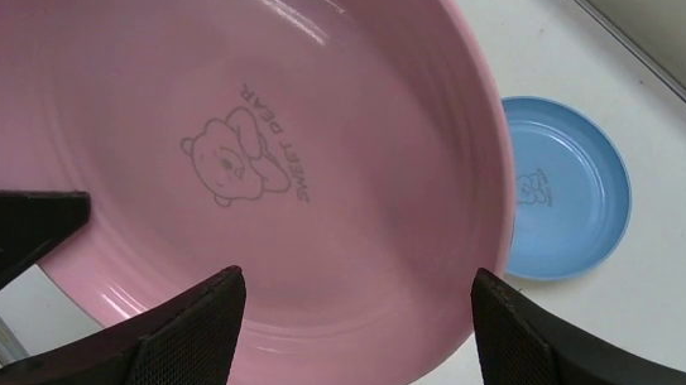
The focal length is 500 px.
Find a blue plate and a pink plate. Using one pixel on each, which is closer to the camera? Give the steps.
Blue plate: pixel (572, 211), depth: about 51.8 cm
Pink plate: pixel (264, 91), depth: about 17.5 cm
Depths: 17.5 < 51.8
Closer: pink plate
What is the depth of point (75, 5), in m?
0.172
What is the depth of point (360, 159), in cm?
17.5
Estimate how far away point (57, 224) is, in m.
0.200
